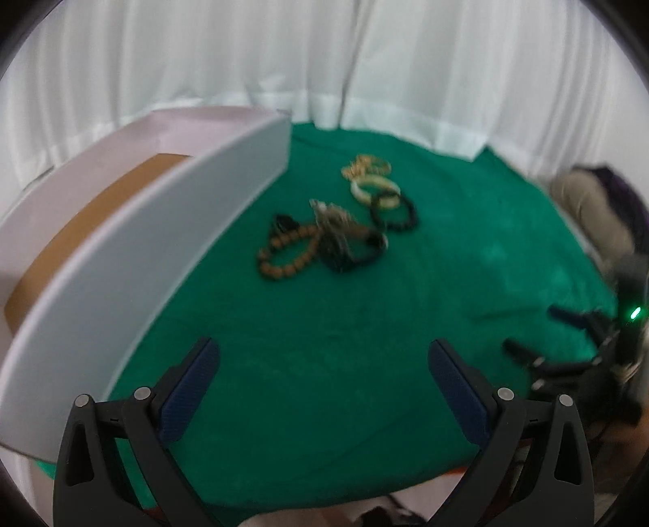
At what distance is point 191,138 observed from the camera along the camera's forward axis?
364 mm

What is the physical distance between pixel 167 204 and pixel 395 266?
22.0 cm

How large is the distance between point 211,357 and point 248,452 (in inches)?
3.38

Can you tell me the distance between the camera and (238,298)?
0.206 metres

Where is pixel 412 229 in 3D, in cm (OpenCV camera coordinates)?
(11.5, -5.0, 30.0)

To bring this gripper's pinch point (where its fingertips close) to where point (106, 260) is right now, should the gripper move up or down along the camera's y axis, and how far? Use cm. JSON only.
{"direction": "up", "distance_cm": 4.0}

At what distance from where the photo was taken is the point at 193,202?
0.191 m

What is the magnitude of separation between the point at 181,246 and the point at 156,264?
33mm

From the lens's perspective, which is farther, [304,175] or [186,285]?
[304,175]

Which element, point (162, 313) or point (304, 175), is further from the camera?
point (304, 175)

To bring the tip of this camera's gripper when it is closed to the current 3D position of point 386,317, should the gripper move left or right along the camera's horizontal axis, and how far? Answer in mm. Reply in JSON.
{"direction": "right", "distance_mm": 56}

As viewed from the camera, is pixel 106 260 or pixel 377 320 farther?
pixel 377 320

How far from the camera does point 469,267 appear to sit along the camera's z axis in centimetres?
26.5

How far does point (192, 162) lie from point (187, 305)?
12.2 centimetres

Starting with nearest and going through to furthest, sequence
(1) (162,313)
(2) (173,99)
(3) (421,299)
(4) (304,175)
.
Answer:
(1) (162,313)
(3) (421,299)
(4) (304,175)
(2) (173,99)

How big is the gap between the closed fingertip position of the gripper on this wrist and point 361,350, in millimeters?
69

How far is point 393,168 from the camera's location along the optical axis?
16.64 inches

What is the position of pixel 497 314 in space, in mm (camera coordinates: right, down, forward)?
(189, 50, 217)

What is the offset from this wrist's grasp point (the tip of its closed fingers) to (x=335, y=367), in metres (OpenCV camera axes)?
(0.010, 0.038, 0.044)

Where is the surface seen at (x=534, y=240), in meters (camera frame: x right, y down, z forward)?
(0.388, -0.051, 0.330)

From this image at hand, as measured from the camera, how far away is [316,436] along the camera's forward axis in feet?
0.451

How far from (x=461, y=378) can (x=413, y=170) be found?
449 millimetres

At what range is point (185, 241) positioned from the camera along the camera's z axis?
0.655 feet

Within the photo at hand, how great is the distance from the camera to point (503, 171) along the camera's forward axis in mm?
573

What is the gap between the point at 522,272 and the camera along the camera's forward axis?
10.38 inches

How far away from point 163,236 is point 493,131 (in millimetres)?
834

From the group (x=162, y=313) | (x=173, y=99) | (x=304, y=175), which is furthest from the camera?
(x=173, y=99)
